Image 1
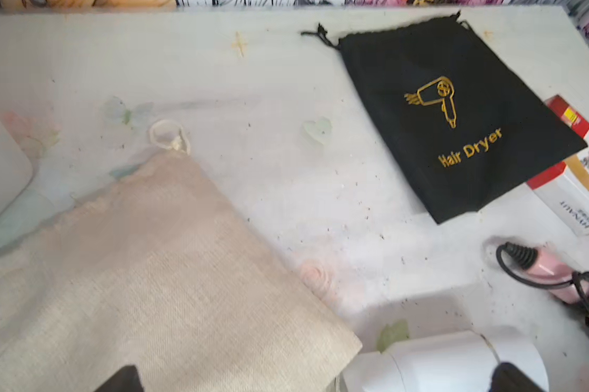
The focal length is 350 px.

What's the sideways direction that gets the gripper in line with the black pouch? Right.
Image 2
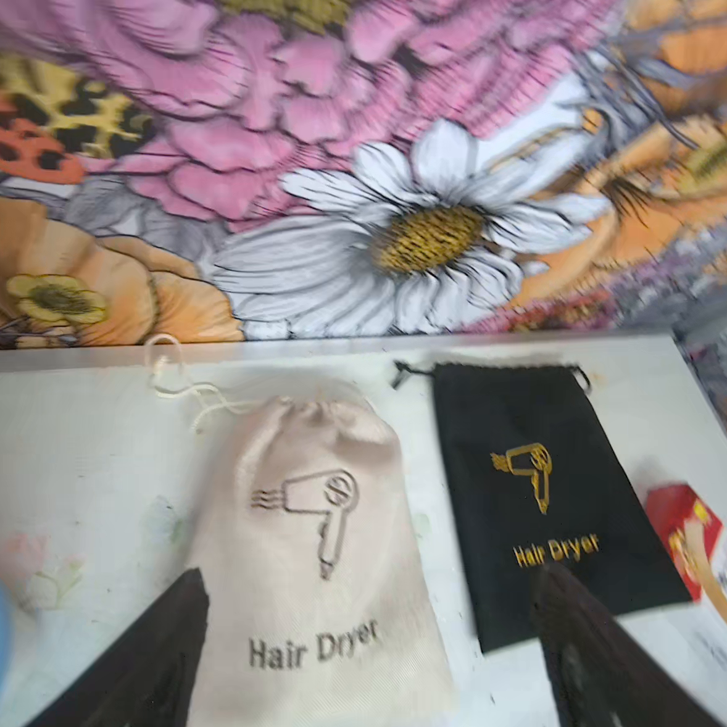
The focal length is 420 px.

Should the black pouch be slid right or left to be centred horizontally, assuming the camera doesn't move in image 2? Left.
